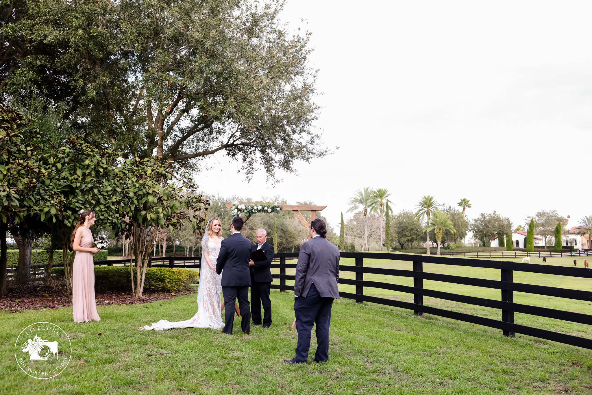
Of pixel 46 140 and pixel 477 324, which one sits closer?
pixel 477 324

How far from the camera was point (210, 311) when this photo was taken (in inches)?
282

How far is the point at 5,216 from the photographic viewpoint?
7.78 metres

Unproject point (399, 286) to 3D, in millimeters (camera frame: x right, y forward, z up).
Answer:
(2257, 8664, -1948)

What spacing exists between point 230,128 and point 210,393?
1328 centimetres

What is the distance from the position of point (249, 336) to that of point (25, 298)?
7.16 meters

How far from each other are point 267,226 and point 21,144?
42.1 metres

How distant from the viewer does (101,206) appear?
9.46m

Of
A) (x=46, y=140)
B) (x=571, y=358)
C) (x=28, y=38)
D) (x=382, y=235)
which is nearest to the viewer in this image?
(x=571, y=358)

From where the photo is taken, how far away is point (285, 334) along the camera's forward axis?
6.62m

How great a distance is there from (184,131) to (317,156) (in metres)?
5.64

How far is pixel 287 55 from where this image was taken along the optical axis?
16.2 m

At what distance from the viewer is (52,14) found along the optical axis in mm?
12023

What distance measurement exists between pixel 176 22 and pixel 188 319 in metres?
9.53

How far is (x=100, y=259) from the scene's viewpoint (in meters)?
34.2

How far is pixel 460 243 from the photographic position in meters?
74.8

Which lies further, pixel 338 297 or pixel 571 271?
pixel 571 271

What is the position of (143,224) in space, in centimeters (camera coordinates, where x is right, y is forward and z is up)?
(-432, 1127, -77)

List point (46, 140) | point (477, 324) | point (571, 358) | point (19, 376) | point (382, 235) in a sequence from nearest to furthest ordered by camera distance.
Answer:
point (19, 376) → point (571, 358) → point (477, 324) → point (46, 140) → point (382, 235)

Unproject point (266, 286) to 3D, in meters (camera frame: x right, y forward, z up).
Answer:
(-0.54, 7.35, -1.65)

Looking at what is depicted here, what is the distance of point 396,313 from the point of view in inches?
339

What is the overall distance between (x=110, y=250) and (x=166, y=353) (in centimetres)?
4678

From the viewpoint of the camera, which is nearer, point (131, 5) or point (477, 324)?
point (477, 324)
